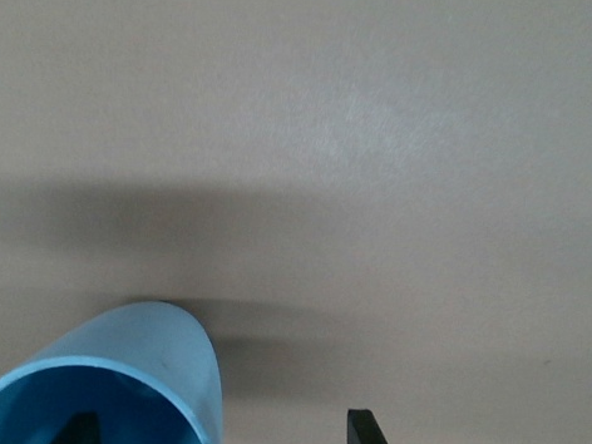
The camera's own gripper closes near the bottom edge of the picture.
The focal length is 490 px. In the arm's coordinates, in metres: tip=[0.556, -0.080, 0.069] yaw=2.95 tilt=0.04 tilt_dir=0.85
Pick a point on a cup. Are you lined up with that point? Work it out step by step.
Cup: at (142, 358)
Spot straight below the gripper: (223, 425)
Gap right in the picture ≈ -0.023 m
Gap up in the picture ≈ 0.029 m
Picture right, in the arm's axes = (cos(yaw), sin(yaw)) = (cos(2.95), sin(2.95)) = (-0.982, 0.190)
Picture up, in the arm's axes = (-sin(yaw), cos(yaw)) = (-0.190, -0.982)
Move = gap right * picture right + gap up * picture up = -0.023 * (-0.982, 0.190) + 0.029 * (-0.190, -0.982) = (0.017, -0.033) m
Target = tip + move = (0.556, -0.080) + (0.017, -0.033) = (0.573, -0.113) m
Length of the move = sqrt(0.017^2 + (-0.033)^2) = 0.037 m
Lined up (within 0.02 m)? 0.037 >= 0.02, so no
